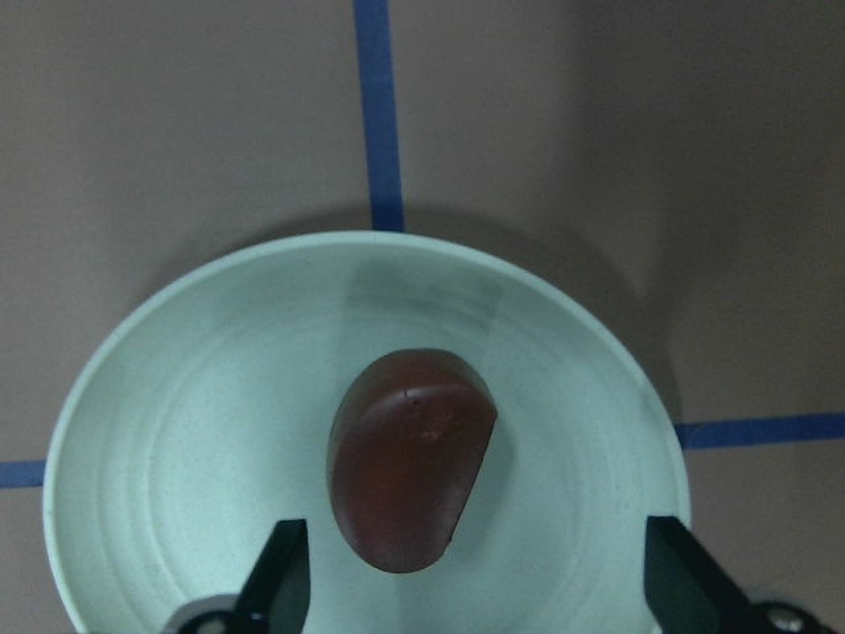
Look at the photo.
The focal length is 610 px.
Q1. Q: in the gripper's own frame, how should the end effector translate to align with the plate located at <192, 435>, in mm? Roughly is fine. Answer in JSON. Count left and up as positive.
A1. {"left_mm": 90, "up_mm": 14}

Q2. how much further forward from the gripper tips to the plate located at <192, 435>
Answer in mm. Roughly is fine. Answer in JSON.
A2. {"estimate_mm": 45}

